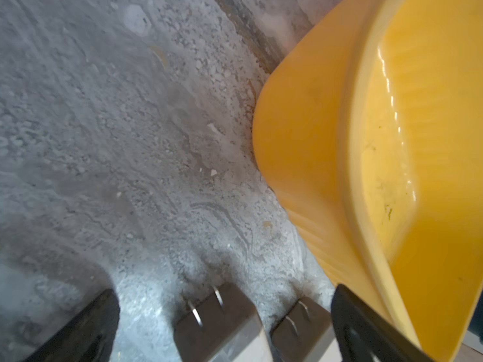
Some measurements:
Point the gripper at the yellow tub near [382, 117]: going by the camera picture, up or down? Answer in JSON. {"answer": "up"}
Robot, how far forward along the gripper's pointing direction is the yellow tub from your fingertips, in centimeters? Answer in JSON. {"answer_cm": 11.8}
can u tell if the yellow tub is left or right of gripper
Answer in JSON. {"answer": "right"}
